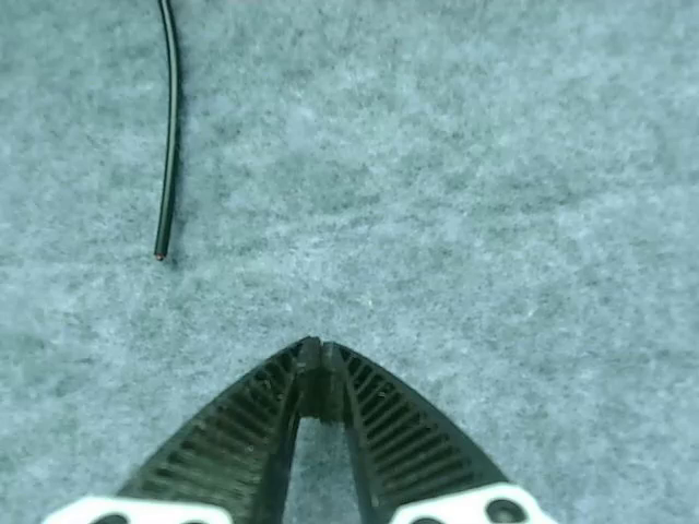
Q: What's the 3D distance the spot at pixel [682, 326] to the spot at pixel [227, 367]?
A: Estimated: 116mm.
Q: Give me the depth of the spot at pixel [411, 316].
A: I'd say 128mm.
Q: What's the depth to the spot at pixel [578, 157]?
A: About 130mm.
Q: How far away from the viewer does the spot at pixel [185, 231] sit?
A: Estimated at 135mm.
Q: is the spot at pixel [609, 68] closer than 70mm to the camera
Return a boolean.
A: False
